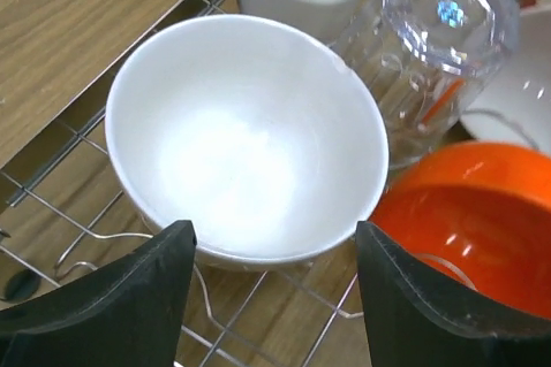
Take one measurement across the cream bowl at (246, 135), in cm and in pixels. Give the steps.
Physical size ≈ 11.1 cm
Edge pixels: (123, 64), (366, 217)
Size in pixels = sqrt((366 - 123)^2 + (217 - 64)^2) = 287 px
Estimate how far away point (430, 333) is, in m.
0.07
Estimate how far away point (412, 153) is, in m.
0.25
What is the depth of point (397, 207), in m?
0.23
